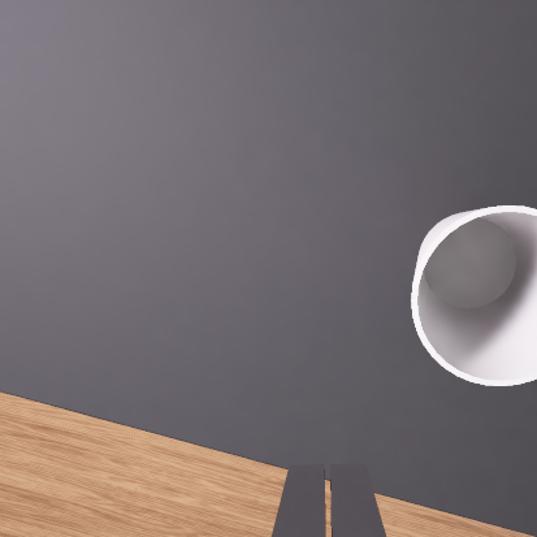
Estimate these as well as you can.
From the end effector fingertips to the cup at [503, 294] it is 31.5 centimetres.
From the end effector fingertips to point [355, 77] it is 31.9 centimetres.
From the end effector fingertips to point [105, 286] it is 33.7 centimetres.
